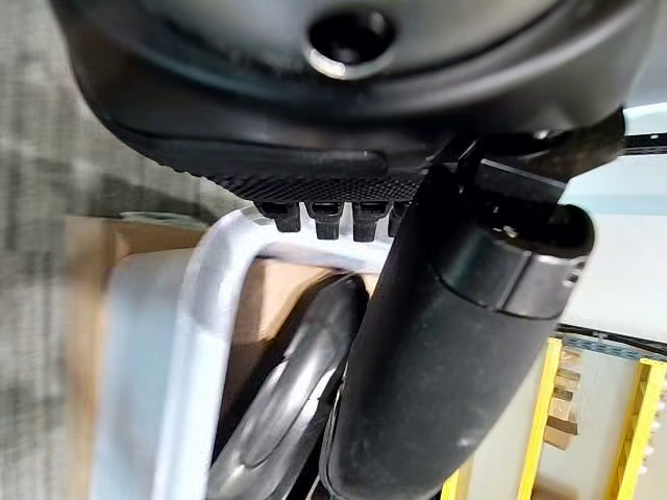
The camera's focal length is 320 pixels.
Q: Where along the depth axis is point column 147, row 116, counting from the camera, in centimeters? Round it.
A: Depth: 5 cm.
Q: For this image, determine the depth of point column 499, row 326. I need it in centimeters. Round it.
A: I'd say 7 cm.
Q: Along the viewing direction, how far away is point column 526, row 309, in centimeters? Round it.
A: 6 cm.
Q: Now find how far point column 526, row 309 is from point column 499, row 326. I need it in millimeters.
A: 6 mm or so.
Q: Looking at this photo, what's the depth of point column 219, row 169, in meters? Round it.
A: 0.06 m or so.
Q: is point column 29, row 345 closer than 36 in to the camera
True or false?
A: True.
